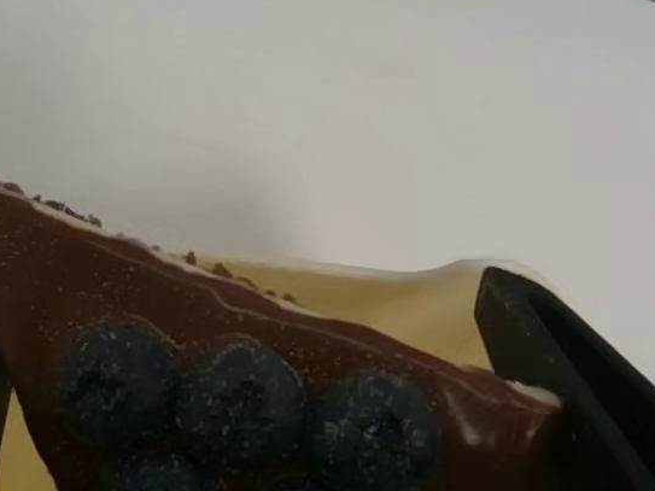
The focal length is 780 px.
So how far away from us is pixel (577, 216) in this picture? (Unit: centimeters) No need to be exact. 30 cm
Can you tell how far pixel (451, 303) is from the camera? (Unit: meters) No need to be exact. 0.28 m
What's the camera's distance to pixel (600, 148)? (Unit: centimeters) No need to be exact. 31 cm
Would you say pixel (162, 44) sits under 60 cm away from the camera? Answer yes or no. yes
